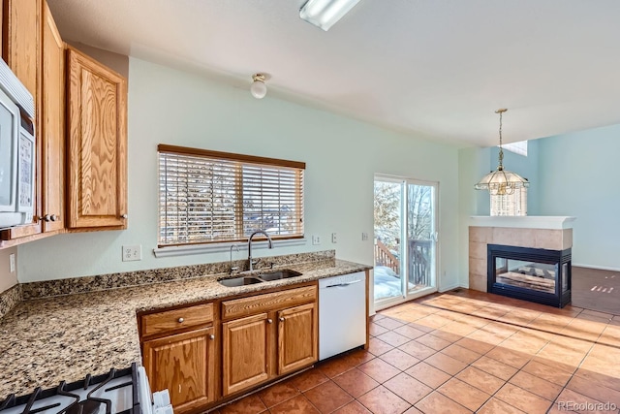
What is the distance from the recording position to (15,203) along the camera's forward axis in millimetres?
894

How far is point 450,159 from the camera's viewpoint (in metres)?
5.13

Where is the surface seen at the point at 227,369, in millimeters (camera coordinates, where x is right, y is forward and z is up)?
(-588, 2072, -1155)

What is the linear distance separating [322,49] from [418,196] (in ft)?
10.8

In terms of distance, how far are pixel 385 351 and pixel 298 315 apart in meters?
1.12

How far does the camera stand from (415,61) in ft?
7.21

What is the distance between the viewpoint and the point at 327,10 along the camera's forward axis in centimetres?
159

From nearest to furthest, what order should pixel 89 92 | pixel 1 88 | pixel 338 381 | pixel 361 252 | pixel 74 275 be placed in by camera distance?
pixel 1 88
pixel 89 92
pixel 74 275
pixel 338 381
pixel 361 252

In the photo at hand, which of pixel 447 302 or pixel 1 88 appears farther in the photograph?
pixel 447 302

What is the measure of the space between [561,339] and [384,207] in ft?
7.98

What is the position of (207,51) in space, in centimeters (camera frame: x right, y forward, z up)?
(-73, 209, 111)

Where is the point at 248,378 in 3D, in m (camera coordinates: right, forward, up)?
(-0.46, 2.18, -1.28)

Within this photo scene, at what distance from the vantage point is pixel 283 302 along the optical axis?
2.35m

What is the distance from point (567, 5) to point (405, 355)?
2.87 meters

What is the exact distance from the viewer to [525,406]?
212 cm

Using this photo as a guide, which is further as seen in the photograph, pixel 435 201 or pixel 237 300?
pixel 435 201

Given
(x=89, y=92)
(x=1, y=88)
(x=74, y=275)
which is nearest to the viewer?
(x=1, y=88)

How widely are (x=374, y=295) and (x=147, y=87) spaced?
3521 mm

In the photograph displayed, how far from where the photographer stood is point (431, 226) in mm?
4875

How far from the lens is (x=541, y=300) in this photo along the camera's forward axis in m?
4.39

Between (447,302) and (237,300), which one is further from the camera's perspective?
(447,302)

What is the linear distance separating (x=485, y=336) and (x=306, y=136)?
2983mm

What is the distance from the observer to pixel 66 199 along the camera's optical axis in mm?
1565
